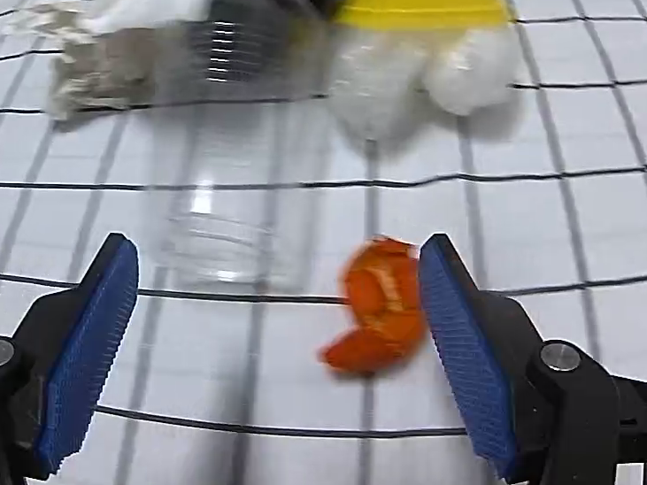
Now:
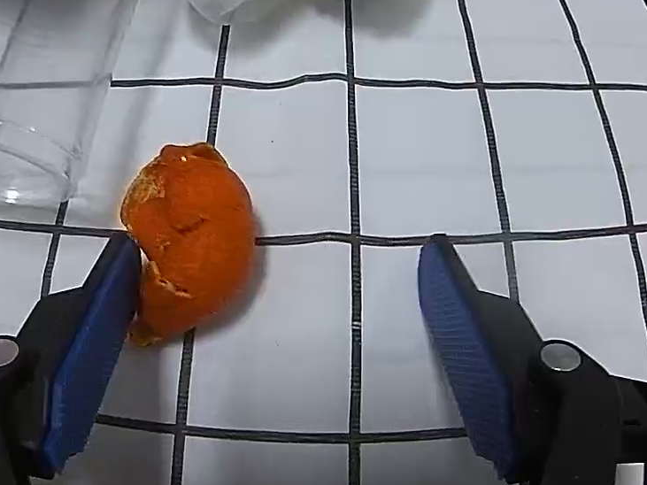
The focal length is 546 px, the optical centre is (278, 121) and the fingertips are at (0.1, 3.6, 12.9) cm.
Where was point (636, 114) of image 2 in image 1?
out of view
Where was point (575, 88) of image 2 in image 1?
[633, 171]
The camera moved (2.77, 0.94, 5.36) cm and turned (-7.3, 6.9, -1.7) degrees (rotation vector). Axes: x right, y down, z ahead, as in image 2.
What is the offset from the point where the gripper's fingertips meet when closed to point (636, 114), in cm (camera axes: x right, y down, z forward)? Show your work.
In image 1: out of view, so can't triangulate
Depth by eye ≈ 14.3 cm
Right of the camera ≈ 11.1 cm
Down from the camera ≈ -0.2 cm
Offset = (right, down, depth) - fingertips = (11.1, -0.2, 14.3) - (0.1, 3.6, 12.9) = (11.0, -3.8, 1.4) cm
Would closing now pinch that exact spot? no
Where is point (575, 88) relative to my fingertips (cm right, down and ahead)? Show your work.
In image 1: (633, 171)
Lens distortion: too large to triangulate
Depth by eye ≈ 14.9 cm
Right of the camera ≈ 9.1 cm
Down from the camera ≈ -1.0 cm
Offset = (right, down, depth) - fingertips = (9.1, -1.0, 14.9) - (0.1, 3.6, 12.9) = (9.0, -4.6, 2.0) cm
Would closing now pinch that exact spot? no
